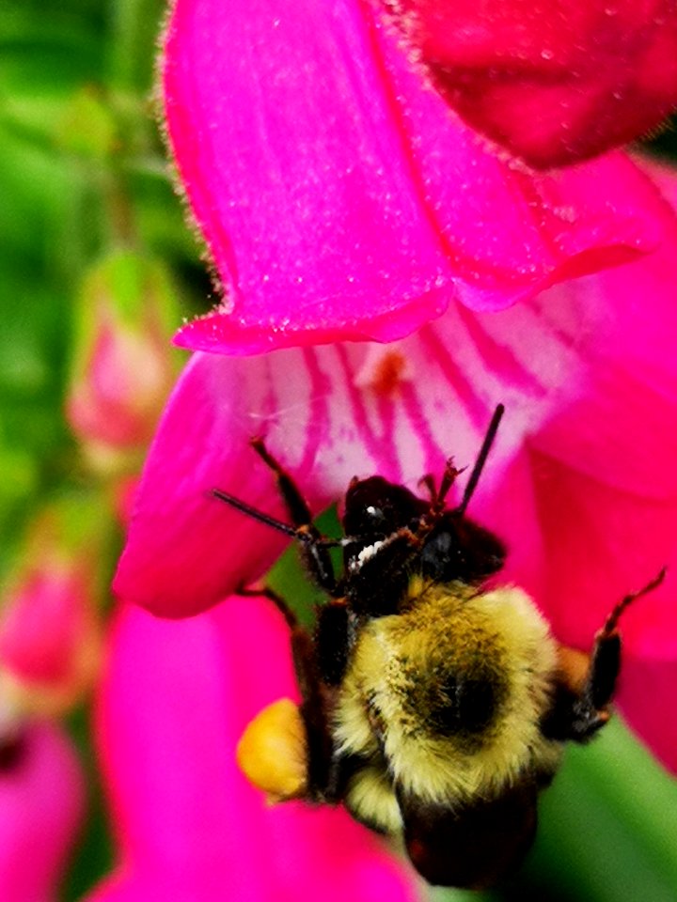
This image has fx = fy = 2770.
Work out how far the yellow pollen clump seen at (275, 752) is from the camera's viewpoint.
The camera is 8.4 cm from the yellow pollen clump seen at (275, 752).
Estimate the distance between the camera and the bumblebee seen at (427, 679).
I'd estimate 7.9 cm.
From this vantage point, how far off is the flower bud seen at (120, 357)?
9.9 cm.
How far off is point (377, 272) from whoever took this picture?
Roughly 7.5 cm from the viewpoint.
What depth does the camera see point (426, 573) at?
Around 8.1 cm.
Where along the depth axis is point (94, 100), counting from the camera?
That's 10.0 cm.
